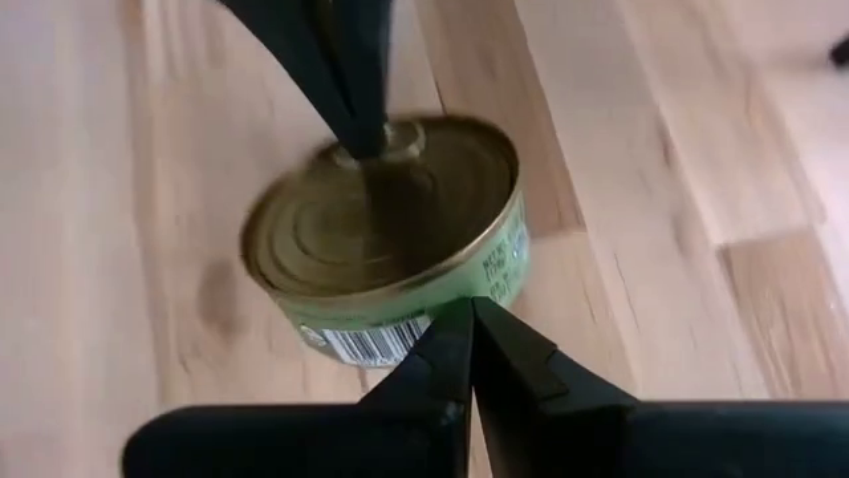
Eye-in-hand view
gripper to the greenish label at pixel <366, 333> move?? left right up down fwd back
Roughly is fine.

3 centimetres left / 1 centimetre down / 0 centimetres forward

